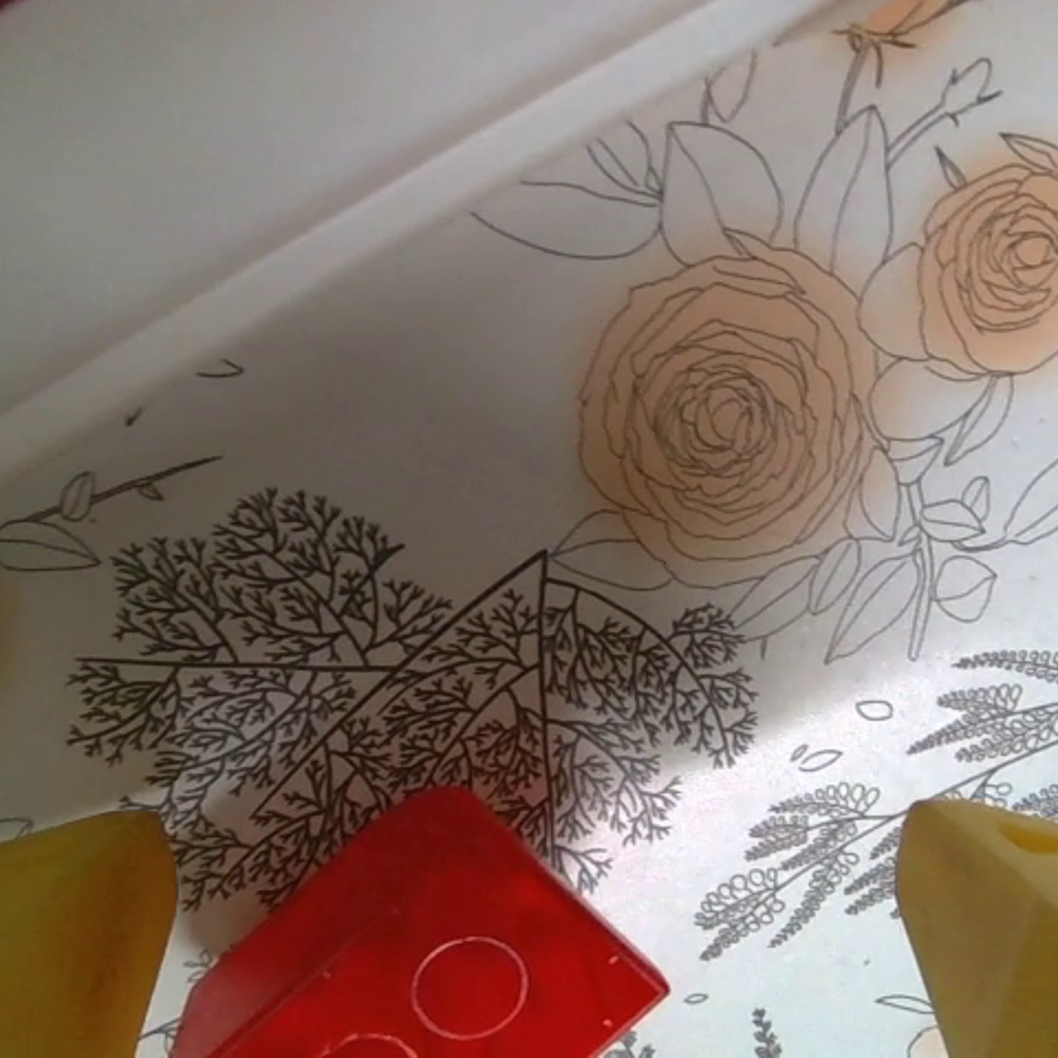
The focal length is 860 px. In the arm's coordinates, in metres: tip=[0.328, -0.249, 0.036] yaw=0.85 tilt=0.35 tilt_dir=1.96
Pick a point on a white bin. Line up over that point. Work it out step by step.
White bin: at (95, 199)
Going straight down, the gripper lands at: (535, 844)
Gap right in the image ≈ -0.033 m
Gap up in the image ≈ 0.062 m
Image right, in the arm's axes = (cos(yaw), sin(yaw)) = (cos(0.85), sin(0.85)) = (0.660, 0.751)
Image up, in the arm's axes = (-sin(yaw), cos(yaw)) = (-0.751, 0.660)
Move = gap right × image right + gap up × image up = -0.033 × (0.660, 0.751) + 0.062 × (-0.751, 0.660) = (-0.068, 0.016) m
New position = tip + move = (0.328, -0.249) + (-0.068, 0.016) = (0.260, -0.233) m
Distance to move = √((-0.068)² + 0.016²) = 0.070 m
Lined up before moving (within 0.02 m)? 0.070 ≥ 0.02, so no
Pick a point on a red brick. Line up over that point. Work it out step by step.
Red brick: at (426, 951)
Going straight down, the gripper lands at: (535, 844)
Gap right in the image ≈ -0.013 m
Gap up in the image ≈ -0.008 m
Image right, in the arm's axes = (cos(yaw), sin(yaw)) = (cos(0.85), sin(0.85)) = (0.660, 0.751)
Image up, in the arm's axes = (-sin(yaw), cos(yaw)) = (-0.751, 0.660)
Move = gap right × image right + gap up × image up = -0.013 × (0.660, 0.751) + (-0.008) × (-0.751, 0.660) = (-0.003, -0.015) m
New position = tip + move = (0.328, -0.249) + (-0.003, -0.015) = (0.325, -0.264) m
Distance to move = √((-0.003)² + (-0.015)²) = 0.015 m
Lined up before moving (within 0.02 m)? 0.015 < 0.02, so yes
